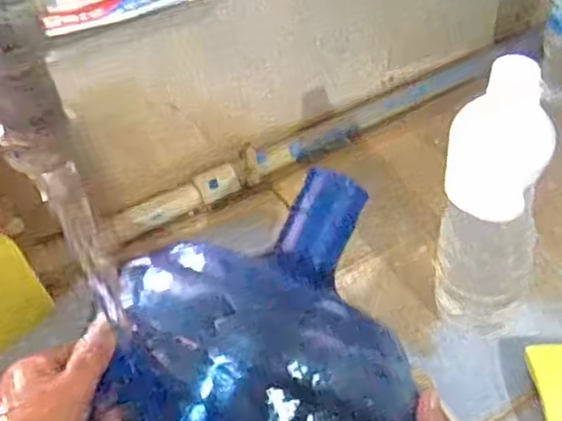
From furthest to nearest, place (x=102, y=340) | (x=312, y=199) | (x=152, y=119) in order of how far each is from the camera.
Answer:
(x=152, y=119)
(x=312, y=199)
(x=102, y=340)

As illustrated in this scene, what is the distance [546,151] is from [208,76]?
1.150 ft

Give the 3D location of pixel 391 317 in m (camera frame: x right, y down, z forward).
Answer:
(0.104, 0.100, 0.642)

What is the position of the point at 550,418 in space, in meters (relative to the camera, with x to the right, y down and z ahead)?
(0.215, 0.167, 0.533)

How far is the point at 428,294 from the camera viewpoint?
641mm

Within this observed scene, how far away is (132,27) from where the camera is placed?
0.644 m

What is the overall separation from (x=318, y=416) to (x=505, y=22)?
2.023 feet

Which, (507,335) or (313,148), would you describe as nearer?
(507,335)

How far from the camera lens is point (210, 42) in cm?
68.2

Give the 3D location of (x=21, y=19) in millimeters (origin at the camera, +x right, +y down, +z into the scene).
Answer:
(-91, -68, 260)

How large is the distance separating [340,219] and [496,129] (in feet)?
0.461

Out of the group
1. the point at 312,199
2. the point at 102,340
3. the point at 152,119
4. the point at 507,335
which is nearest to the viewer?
the point at 102,340

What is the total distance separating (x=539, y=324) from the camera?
0.593 metres

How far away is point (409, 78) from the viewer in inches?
32.96

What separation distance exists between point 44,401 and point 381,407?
0.688ft

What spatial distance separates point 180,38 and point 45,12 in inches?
4.54

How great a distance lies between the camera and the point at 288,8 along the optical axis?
2.300 ft

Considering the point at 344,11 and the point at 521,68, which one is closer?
the point at 521,68

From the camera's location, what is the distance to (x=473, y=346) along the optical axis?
60.3 centimetres

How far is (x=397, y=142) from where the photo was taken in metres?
0.800

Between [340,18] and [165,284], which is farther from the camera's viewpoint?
[340,18]

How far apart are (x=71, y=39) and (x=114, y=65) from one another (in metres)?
0.057

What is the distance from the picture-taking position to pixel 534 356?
55.2cm
